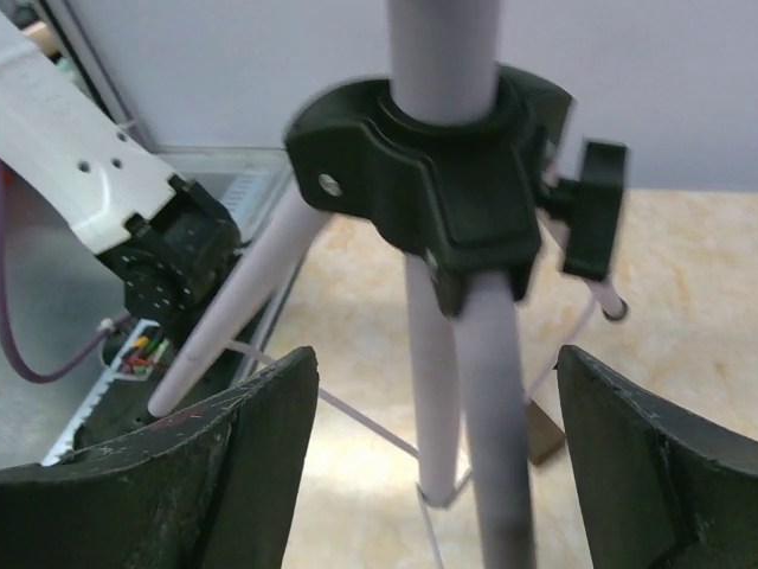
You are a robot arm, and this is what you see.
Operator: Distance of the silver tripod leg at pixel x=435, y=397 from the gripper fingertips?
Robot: 1.5 inches
